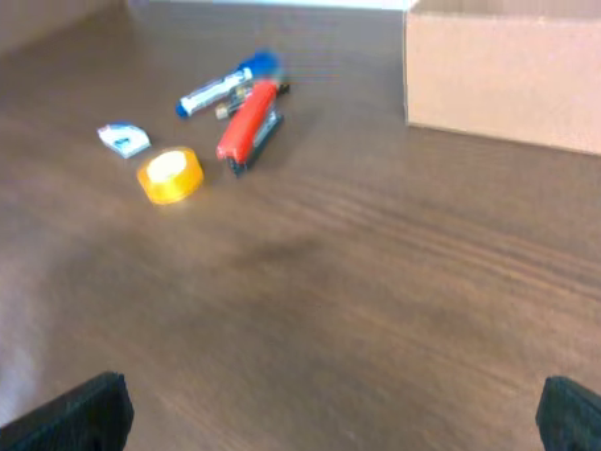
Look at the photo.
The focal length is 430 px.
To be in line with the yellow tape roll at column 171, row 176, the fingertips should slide 148 mm left.
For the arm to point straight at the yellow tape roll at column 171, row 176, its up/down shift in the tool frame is 38 mm down.
